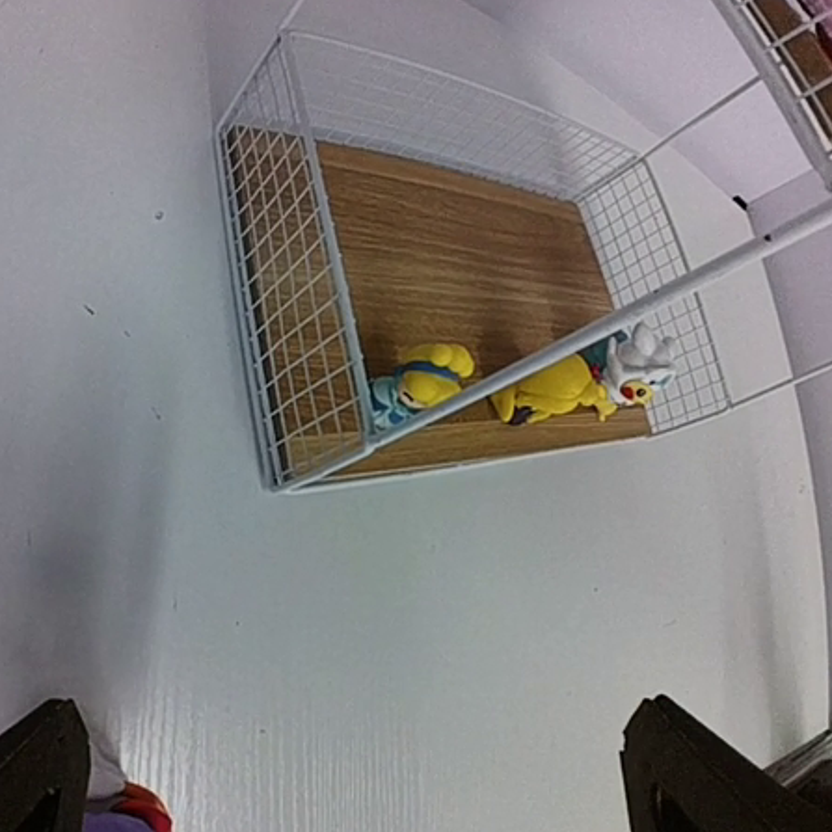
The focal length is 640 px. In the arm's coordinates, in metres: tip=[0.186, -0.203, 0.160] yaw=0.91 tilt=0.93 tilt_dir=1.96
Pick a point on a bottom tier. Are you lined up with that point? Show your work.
Bottom tier: at (451, 263)
Where the gripper would land if lowered vertically: (124, 669)
Gap right in the picture ≈ 0.161 m
Gap up in the picture ≈ 0.223 m
Picture right, in the arm's axes = (cos(yaw), sin(yaw)) = (cos(0.91), sin(0.91)) = (0.614, 0.790)
Picture up, in the arm's axes = (-sin(yaw), cos(yaw)) = (-0.790, 0.614)
Move = gap right × picture right + gap up × picture up = 0.161 × (0.614, 0.790) + 0.223 × (-0.790, 0.614) = (-0.077, 0.264) m
Goal = tip + move = (0.186, -0.203) + (-0.077, 0.264) = (0.109, 0.061) m
Distance to move = √((-0.077)² + 0.264²) = 0.275 m
Lined up (within 0.02 m)? 0.275 ≥ 0.02, so no
